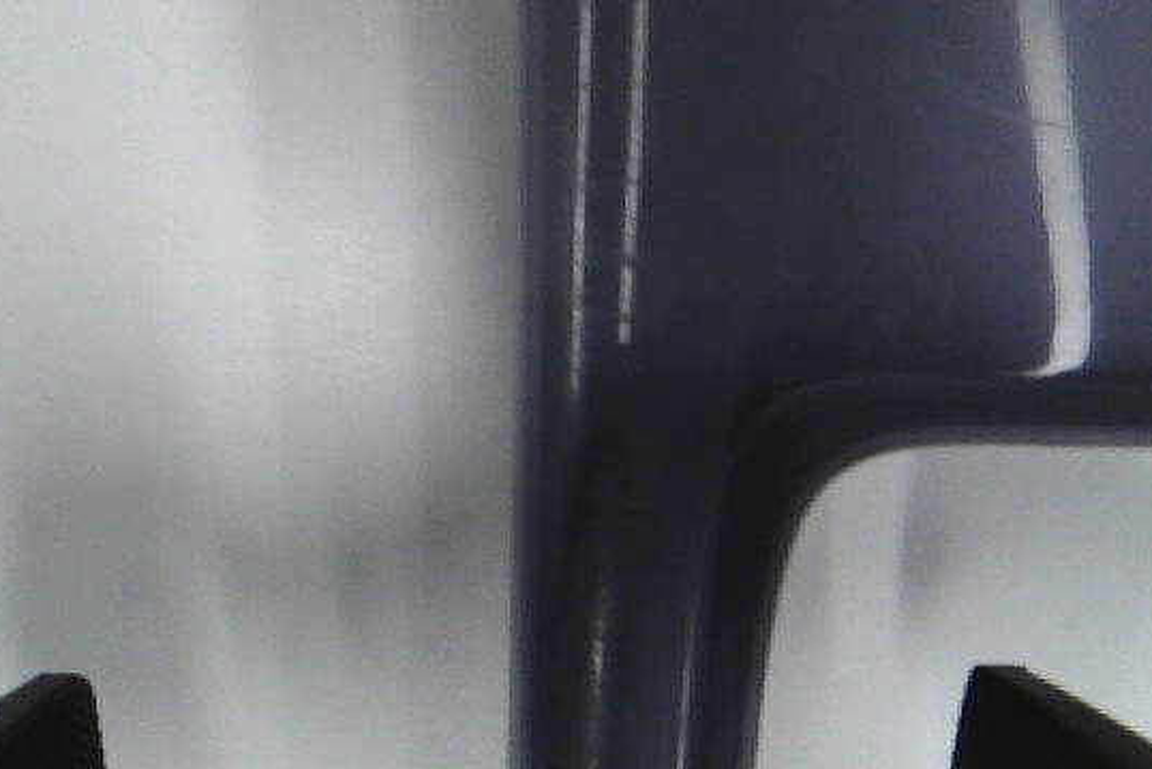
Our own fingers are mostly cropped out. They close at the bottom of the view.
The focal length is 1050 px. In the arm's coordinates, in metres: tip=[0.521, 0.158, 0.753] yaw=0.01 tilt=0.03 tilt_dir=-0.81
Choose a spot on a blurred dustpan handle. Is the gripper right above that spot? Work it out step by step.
Blurred dustpan handle: at (624, 645)
Spot straight below the gripper: (519, 586)
Offset right in the image ~ 0.016 m
Offset up in the image ~ -0.008 m
Image right, in the arm's axes = (cos(yaw), sin(yaw)) = (cos(0.01), sin(0.01)) = (1.000, 0.010)
Image up, in the arm's axes = (-sin(yaw), cos(yaw)) = (-0.010, 1.000)
Move = offset right * image right + offset up * image up = 0.016 * (1.000, 0.010) + (-0.008) * (-0.010, 1.000) = (0.016, -0.008) m
Goal = tip + move = (0.521, 0.158) + (0.016, -0.008) = (0.537, 0.150) m
Distance to move = sqrt(0.016**2 + (-0.008)**2) = 0.018 m
Lined up (within 0.02 m)? 0.018 < 0.02, so yes
